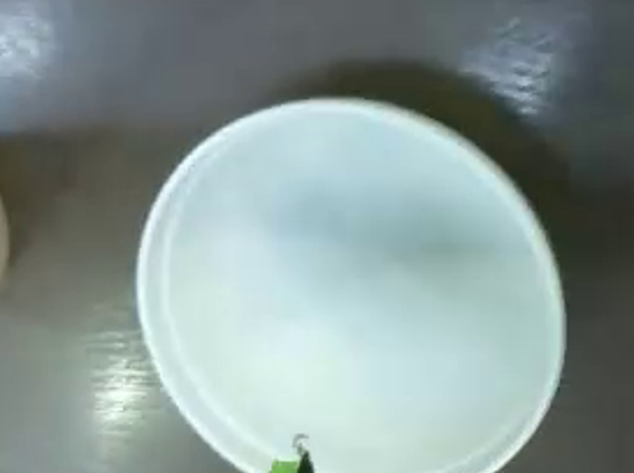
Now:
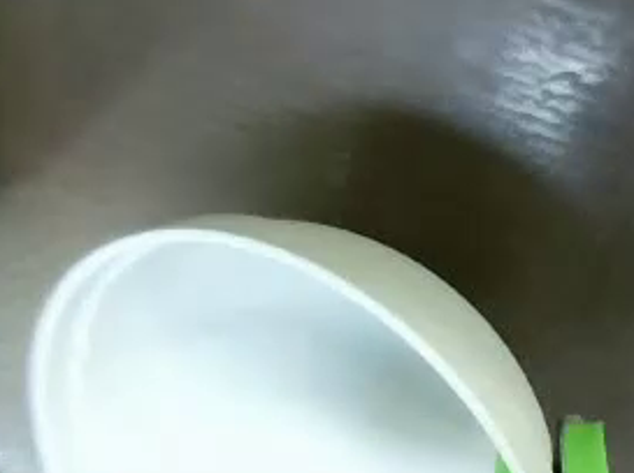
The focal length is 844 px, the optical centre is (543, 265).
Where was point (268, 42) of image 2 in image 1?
[221, 83]
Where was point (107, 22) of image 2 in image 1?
[96, 84]
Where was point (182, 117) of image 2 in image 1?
[163, 150]
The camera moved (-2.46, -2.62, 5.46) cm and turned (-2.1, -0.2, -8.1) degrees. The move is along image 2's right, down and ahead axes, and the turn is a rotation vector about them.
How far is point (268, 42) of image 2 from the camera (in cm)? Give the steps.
In image 1: (221, 83)
Lens distortion: too large to triangulate
Depth ≈ 19.2 cm
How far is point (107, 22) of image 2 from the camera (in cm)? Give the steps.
In image 1: (96, 84)
Lens distortion: too large to triangulate
Depth ≈ 19.5 cm
